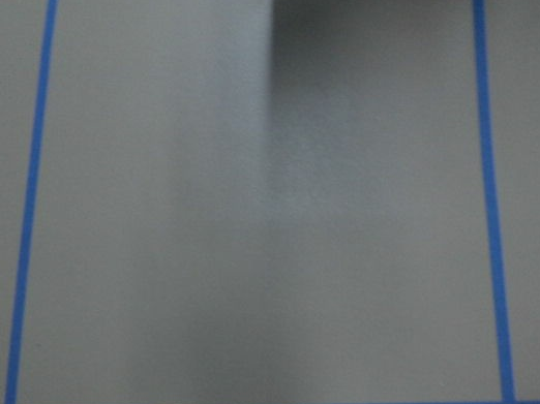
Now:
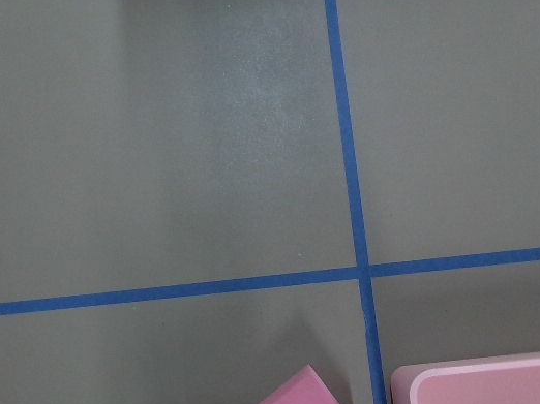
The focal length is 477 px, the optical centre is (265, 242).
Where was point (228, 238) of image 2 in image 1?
[366, 363]
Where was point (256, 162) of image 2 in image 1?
[397, 285]
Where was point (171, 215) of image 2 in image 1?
[308, 333]
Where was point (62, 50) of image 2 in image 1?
[203, 152]
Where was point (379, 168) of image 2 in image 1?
[527, 303]
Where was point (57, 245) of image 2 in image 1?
[190, 355]
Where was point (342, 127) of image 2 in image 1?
[489, 256]
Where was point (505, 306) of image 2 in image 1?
out of view
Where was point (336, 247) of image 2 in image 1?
[480, 383]
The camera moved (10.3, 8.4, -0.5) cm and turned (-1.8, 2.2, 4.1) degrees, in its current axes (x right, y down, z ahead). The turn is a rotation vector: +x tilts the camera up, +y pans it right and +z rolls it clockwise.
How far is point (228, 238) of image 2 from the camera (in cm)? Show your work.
Match in image 1: (366, 363)
Lens distortion: small
Corrected for the turn = (366, 363) rotated by (1.8, -2.2, -4.1) degrees = (354, 340)
Disparity in x = 354 - 228 = 126 px
Pixels from centre = 354 - 265 = 89 px
Depth = (focal length × move right - pixels from centre × move ahead) / disparity = (477 × 10.3 - 89 × (-0.5)) / 126 = (4913.1 - (-44.5)) / 126 = 4957.6 / 126 = 39.3 cm
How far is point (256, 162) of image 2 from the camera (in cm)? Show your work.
Match in image 1: (397, 285)
Lens distortion: small
Corrected for the turn = (397, 285) rotated by (1.8, -2.2, -4.1) degrees = (379, 261)
Disparity in x = 379 - 256 = 123 px
Pixels from centre = 379 - 265 = 114 px
Depth = (focal length × move right - pixels from centre × move ahead) / disparity = (477 × 10.3 - 114 × (-0.5)) / 123 = (4913.1 - (-57)) / 123 = 4970.1 / 123 = 40.4 cm
